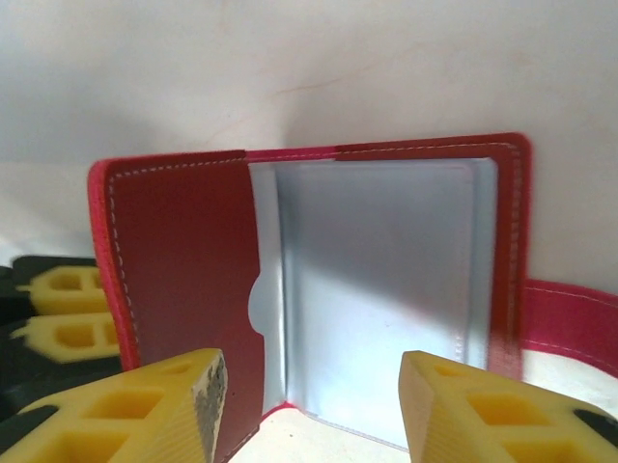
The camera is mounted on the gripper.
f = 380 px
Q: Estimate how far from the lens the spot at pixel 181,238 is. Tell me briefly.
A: 10.4 centimeters or so.
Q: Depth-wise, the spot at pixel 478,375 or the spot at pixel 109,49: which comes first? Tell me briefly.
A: The spot at pixel 478,375, I think.
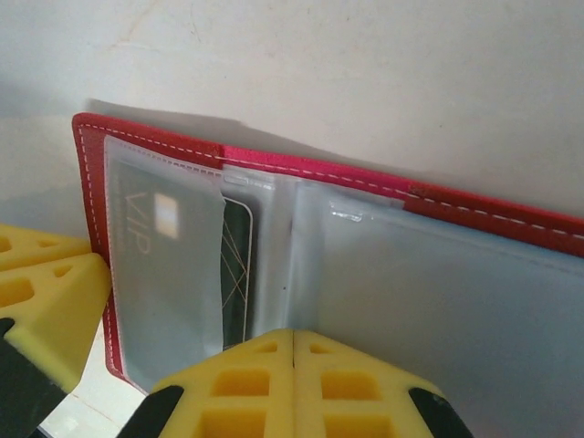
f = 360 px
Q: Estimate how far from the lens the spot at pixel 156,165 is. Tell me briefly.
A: 9.9 centimeters or so.
